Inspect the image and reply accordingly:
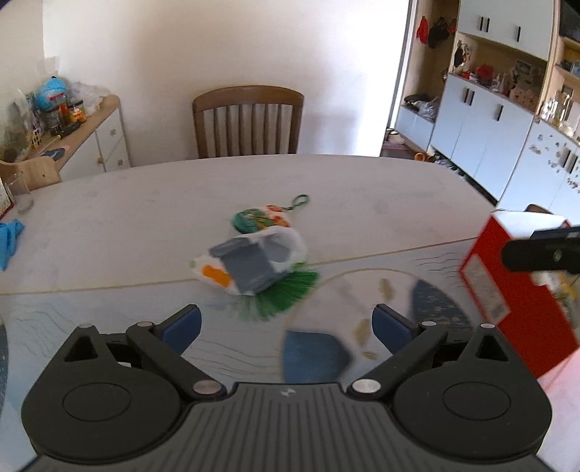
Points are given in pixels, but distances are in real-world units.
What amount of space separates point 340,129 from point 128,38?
3.524 ft

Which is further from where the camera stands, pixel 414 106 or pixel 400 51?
pixel 414 106

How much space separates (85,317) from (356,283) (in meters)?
0.332

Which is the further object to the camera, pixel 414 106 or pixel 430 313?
pixel 414 106

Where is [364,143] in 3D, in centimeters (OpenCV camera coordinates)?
(41.2, -52.3, 134.7)

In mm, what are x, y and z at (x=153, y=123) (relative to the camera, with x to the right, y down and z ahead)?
(-578, -507, 987)

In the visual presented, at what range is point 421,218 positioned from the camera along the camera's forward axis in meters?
0.433

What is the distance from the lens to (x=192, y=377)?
6.4 cm

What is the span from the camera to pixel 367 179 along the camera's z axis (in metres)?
0.508

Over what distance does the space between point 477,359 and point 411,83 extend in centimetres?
333.1

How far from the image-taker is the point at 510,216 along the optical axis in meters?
0.285

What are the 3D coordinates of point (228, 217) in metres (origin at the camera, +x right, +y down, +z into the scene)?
(-0.086, -0.035, 0.394)

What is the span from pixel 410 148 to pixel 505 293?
2.876 metres

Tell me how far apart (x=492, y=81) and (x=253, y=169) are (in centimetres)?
261.4

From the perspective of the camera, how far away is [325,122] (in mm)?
1216

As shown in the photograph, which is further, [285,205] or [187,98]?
[187,98]

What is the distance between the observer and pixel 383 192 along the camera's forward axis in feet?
1.577

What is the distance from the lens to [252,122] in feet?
3.514

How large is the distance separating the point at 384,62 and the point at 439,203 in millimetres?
975

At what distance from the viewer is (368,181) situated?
0.505 m

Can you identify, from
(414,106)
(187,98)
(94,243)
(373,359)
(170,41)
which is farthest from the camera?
(414,106)

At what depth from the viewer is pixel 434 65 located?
7.489 feet

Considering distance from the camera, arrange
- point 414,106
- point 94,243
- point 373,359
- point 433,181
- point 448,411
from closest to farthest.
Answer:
point 448,411
point 373,359
point 94,243
point 433,181
point 414,106
